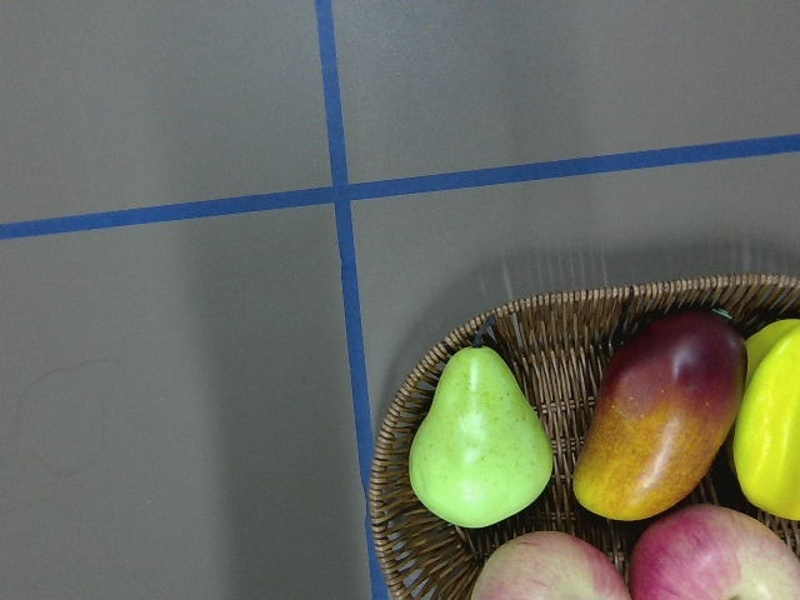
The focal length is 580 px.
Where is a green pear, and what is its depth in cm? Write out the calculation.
Pixel: (481, 450)
Endpoints: (437, 387), (510, 515)
Size in the image = √((510 − 437)² + (515 − 387)²) = 147 px
Actual size ≈ 7.3 cm
Depth = focal length × actual size / size in the image = 580 × 7.3 / 147 = 28.8 cm
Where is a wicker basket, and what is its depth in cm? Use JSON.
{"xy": [556, 340], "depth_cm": 33.8}
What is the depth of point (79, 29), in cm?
36.8
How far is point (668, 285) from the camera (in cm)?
30.6
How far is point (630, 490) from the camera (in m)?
0.29
